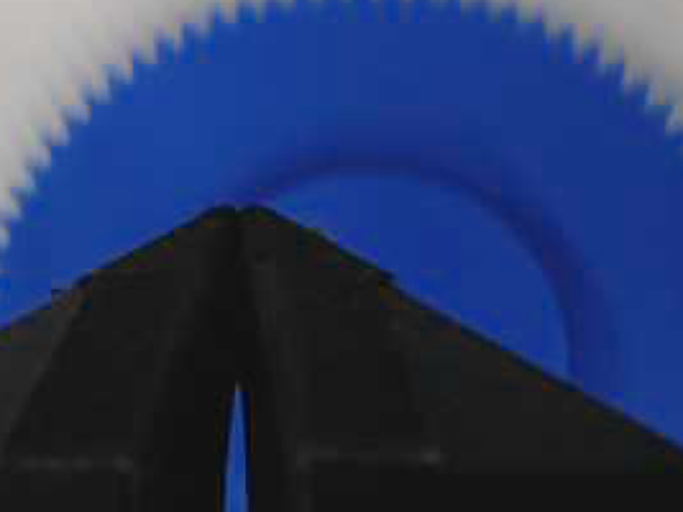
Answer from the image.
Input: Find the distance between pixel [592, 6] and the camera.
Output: 26.0 centimeters
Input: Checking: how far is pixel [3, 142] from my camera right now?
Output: 26.5 centimeters
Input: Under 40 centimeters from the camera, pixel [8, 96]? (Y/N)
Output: Y
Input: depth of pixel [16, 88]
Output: 26.6 centimeters
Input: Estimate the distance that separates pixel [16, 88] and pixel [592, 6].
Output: 9.2 centimeters
